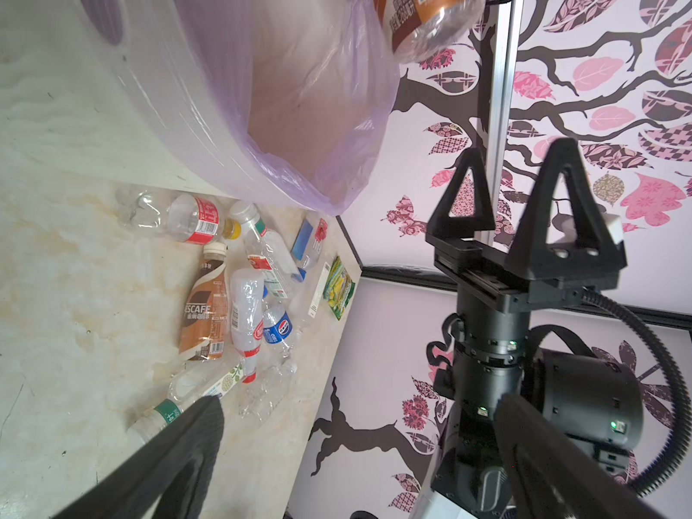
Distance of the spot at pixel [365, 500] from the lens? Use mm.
802mm
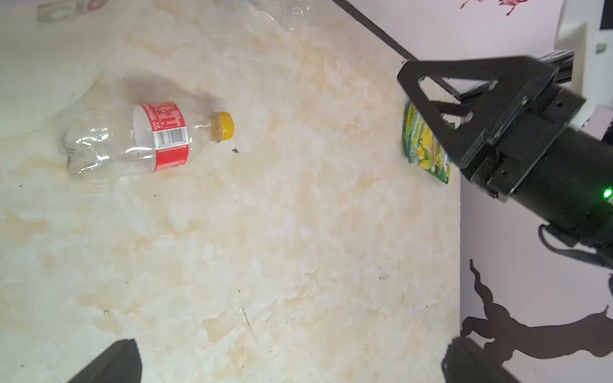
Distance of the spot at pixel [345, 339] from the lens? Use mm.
499mm
